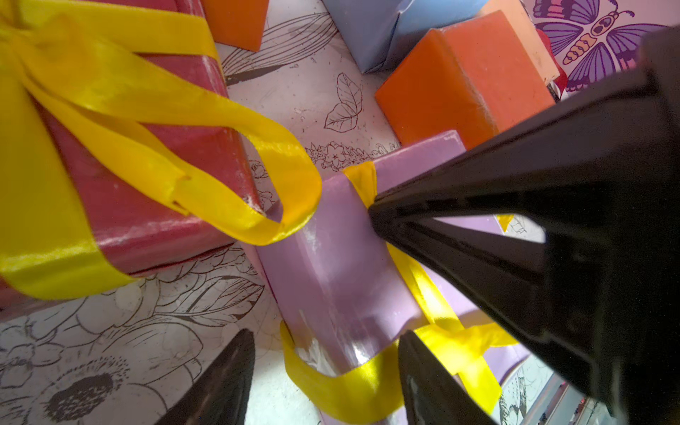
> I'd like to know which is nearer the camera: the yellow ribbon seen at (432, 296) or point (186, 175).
Point (186, 175)
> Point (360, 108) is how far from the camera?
23.3 centimeters
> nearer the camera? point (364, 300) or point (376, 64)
Point (364, 300)
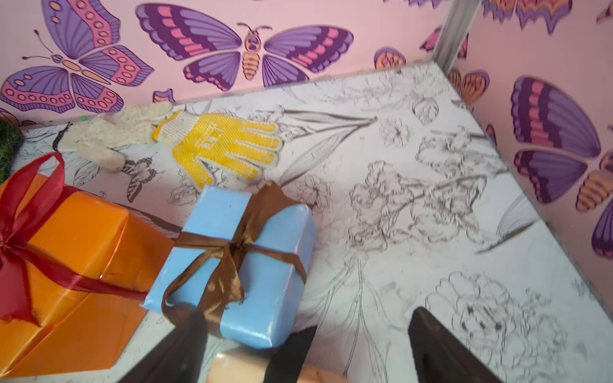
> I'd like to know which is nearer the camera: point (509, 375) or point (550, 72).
Point (509, 375)
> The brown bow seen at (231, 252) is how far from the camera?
22.9 centimeters
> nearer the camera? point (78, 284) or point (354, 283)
Point (78, 284)
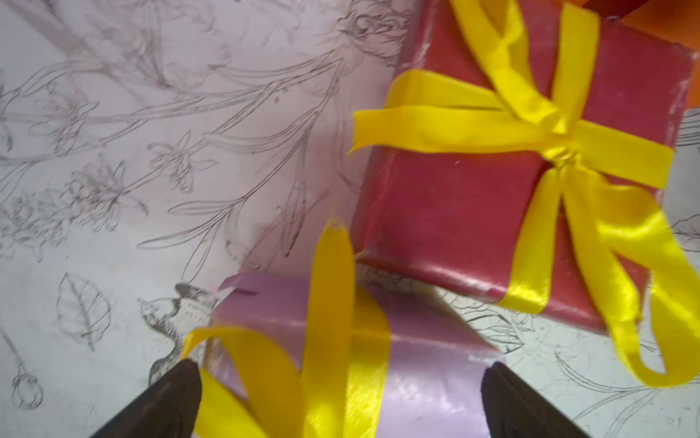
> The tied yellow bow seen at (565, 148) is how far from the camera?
12.4 centimeters
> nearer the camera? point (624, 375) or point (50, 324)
Point (50, 324)
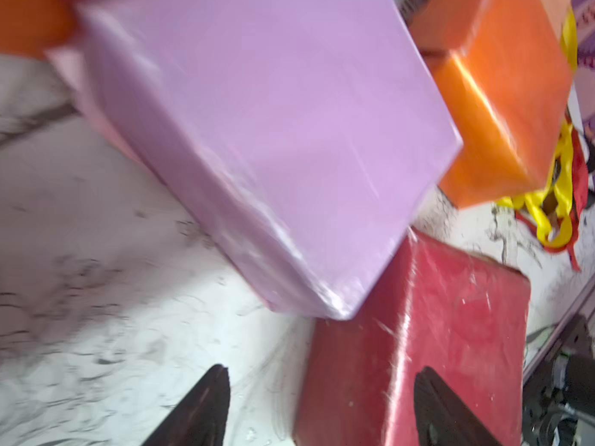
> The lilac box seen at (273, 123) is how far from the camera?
10.9 centimeters
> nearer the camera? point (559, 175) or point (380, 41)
Point (380, 41)
